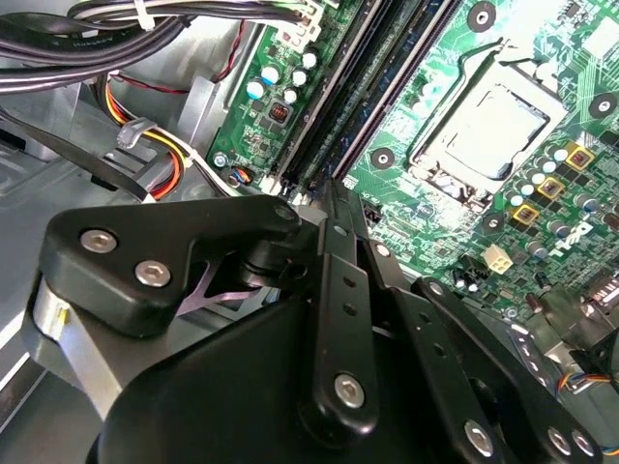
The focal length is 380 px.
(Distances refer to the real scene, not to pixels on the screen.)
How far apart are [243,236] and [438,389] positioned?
0.192 ft

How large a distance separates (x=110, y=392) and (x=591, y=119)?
22.5cm

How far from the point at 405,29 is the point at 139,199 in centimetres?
13.2

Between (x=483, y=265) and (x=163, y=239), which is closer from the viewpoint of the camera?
(x=163, y=239)

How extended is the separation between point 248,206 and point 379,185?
0.115 m

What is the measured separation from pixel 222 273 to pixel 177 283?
0.037 metres

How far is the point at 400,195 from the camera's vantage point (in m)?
0.211

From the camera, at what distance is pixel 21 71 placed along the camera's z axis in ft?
0.389

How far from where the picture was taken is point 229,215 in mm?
102

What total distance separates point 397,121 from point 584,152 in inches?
3.63

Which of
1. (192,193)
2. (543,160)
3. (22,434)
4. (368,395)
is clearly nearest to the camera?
(368,395)

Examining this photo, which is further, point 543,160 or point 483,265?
point 483,265

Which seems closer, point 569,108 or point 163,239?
point 163,239

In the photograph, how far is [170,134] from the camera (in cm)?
18.6

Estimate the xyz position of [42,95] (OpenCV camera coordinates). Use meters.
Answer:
(-0.101, -0.051, 0.144)

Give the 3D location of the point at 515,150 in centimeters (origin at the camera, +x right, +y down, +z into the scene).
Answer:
(10.3, -3.9, 18.9)

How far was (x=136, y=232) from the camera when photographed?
0.080m

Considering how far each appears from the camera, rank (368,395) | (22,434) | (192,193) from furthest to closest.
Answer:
(192,193) → (22,434) → (368,395)

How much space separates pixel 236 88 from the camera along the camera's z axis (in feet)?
0.618

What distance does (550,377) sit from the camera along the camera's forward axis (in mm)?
228

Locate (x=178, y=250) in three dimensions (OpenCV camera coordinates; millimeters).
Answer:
(-27, 4, 81)

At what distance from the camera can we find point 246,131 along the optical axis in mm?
196

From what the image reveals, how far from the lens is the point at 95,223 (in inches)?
2.99
